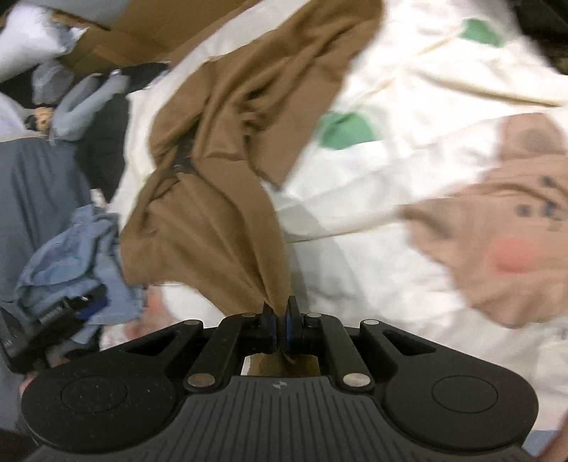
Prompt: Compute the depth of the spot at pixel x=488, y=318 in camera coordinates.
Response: 6.4 inches

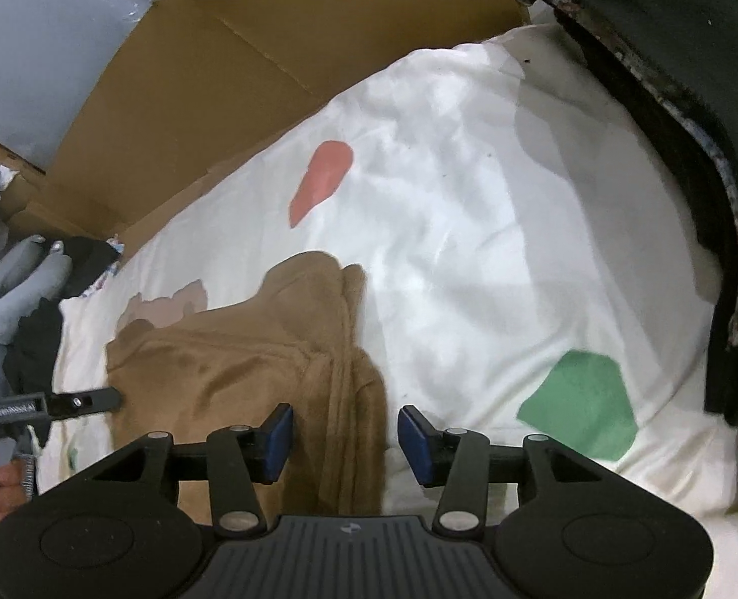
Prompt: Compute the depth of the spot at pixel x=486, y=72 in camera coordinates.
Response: 8.0 inches

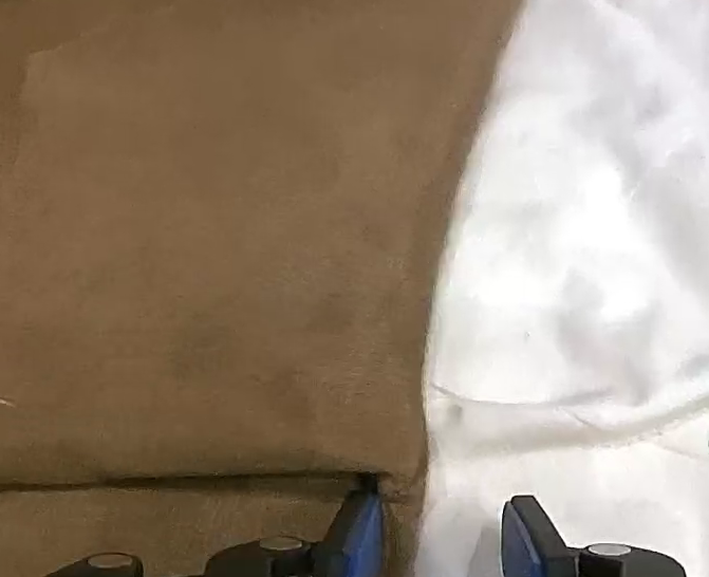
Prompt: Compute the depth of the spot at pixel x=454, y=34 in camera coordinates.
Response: 10.1 inches

